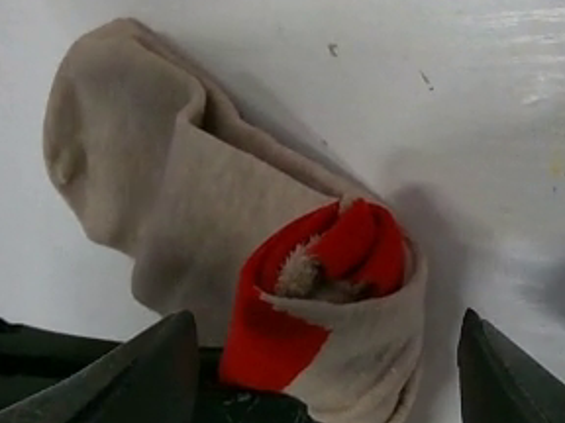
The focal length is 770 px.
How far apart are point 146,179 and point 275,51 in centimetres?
5.7

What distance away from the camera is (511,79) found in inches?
5.55

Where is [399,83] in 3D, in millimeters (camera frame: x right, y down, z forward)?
(25, -27, 161)

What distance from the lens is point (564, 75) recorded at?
5.24 inches

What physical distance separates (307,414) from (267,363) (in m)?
0.02

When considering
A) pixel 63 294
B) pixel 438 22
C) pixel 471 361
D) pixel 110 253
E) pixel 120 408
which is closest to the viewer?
pixel 120 408

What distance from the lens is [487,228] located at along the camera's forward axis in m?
0.16

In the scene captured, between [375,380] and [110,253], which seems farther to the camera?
[110,253]

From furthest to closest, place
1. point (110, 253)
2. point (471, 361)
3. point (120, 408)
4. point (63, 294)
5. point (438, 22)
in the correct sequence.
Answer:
point (63, 294) > point (110, 253) > point (438, 22) > point (471, 361) > point (120, 408)

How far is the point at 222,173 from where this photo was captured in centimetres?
18.7

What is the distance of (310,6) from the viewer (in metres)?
0.17

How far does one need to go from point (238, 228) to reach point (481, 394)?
0.09m

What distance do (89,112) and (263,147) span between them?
0.206 ft

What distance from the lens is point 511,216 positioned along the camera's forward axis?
15.1 cm

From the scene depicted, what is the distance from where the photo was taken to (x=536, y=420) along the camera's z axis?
0.09 m

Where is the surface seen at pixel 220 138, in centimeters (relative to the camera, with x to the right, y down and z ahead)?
(-1.5, -1.8, 19.8)

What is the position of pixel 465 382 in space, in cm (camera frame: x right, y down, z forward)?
(3.3, 3.1, 13.5)

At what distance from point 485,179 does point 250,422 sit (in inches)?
3.10

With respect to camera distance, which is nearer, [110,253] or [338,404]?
[338,404]

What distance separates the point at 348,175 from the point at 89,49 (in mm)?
87

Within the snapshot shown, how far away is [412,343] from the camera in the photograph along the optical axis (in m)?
0.17

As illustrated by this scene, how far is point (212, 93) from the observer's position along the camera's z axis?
0.20 m

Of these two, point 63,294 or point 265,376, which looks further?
point 63,294
